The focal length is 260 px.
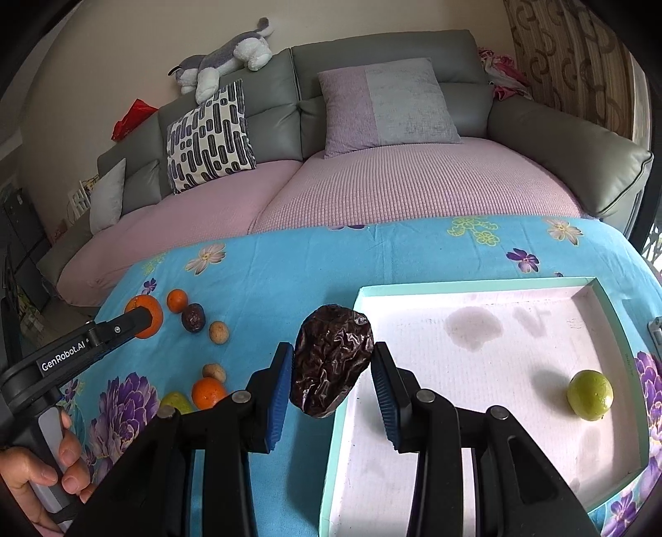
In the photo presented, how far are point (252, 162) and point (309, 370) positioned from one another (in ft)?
2.789

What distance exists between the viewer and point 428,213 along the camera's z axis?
379 millimetres

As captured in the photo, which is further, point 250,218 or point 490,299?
point 250,218

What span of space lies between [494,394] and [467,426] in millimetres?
136

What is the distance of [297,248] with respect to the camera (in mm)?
361

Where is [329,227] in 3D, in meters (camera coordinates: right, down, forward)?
(0.000, -0.089, 0.392)

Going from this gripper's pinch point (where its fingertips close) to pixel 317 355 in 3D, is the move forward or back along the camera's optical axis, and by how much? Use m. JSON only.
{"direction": "back", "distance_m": 0.018}

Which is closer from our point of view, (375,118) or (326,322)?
(326,322)

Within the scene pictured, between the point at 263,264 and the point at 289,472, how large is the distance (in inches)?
10.67

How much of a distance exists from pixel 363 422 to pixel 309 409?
0.303 ft

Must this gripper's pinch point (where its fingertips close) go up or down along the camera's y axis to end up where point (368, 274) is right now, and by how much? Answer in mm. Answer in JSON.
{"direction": "up", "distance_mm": 48}

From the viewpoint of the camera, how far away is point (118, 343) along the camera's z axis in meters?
0.130

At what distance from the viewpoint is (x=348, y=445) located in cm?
16.3

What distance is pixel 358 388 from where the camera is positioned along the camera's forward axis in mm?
199

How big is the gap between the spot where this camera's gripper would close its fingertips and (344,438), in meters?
0.080

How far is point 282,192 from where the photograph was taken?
57.6cm

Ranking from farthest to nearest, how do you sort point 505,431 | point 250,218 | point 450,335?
point 250,218 > point 450,335 > point 505,431

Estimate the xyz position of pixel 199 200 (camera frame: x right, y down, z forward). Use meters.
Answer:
(-0.400, -0.256, 0.674)

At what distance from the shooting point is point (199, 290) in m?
0.349

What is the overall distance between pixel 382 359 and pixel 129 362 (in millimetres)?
363

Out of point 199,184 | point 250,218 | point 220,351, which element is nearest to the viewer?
point 220,351

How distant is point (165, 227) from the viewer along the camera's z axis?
608 millimetres

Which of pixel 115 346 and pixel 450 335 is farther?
pixel 450 335

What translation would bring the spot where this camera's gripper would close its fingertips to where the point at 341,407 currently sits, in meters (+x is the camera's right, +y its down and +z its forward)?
(0.007, 0.052, 0.037)

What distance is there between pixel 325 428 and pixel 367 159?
58.3 cm

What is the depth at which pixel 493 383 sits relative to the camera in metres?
0.167

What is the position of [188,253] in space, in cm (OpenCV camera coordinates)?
(-27.5, -6.1, 43.6)
